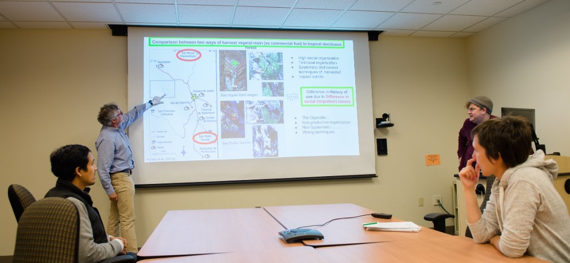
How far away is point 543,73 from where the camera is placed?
13.1 ft

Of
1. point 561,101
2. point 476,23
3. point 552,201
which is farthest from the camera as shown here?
point 476,23

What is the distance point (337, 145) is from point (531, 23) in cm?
249

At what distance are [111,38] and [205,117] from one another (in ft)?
4.54

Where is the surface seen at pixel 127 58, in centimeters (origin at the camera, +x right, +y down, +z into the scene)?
(-178, -83, 423)

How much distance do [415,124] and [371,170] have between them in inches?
35.2

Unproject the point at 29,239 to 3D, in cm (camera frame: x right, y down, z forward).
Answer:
(-102, 43, 150)

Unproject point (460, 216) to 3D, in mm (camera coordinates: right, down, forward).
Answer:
(1774, 860, 3805)

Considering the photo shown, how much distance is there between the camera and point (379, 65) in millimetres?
4801

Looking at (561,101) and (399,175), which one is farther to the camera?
(399,175)

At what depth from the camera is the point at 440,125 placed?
495cm

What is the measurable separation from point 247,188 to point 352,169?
50.1 inches

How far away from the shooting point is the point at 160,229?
2.07 metres

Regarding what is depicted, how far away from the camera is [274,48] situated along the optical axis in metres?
4.47

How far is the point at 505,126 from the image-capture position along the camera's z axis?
56.9 inches

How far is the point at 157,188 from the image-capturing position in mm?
4176

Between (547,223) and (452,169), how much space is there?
3.79 m

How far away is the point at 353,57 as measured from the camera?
4.64 meters

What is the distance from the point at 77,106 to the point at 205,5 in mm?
1854

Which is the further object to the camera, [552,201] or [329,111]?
[329,111]

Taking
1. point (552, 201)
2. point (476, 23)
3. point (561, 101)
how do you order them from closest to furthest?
point (552, 201) → point (561, 101) → point (476, 23)

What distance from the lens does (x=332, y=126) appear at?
14.8ft

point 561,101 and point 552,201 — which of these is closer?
point 552,201
